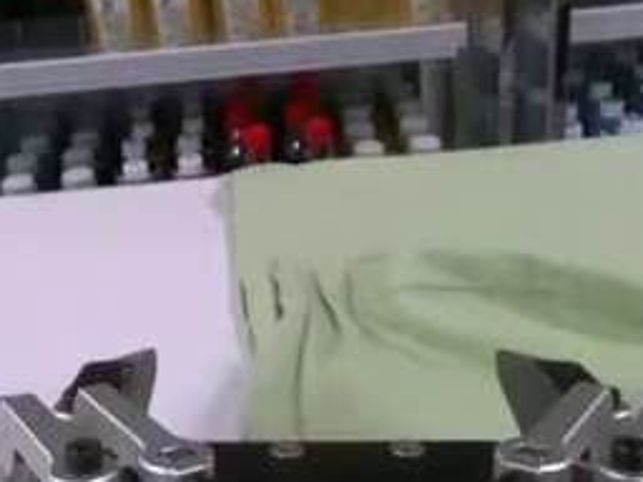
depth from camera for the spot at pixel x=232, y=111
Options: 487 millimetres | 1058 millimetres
1058 millimetres

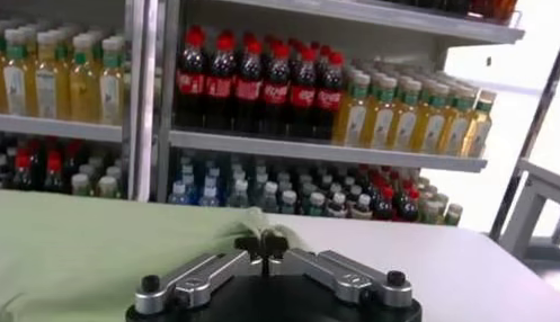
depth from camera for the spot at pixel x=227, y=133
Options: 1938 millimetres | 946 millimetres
946 millimetres

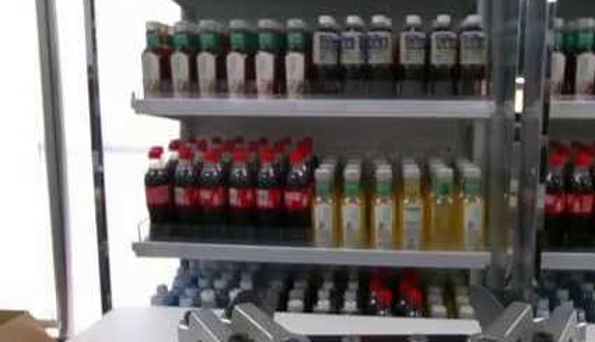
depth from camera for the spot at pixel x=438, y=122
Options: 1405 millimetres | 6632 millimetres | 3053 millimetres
1405 millimetres

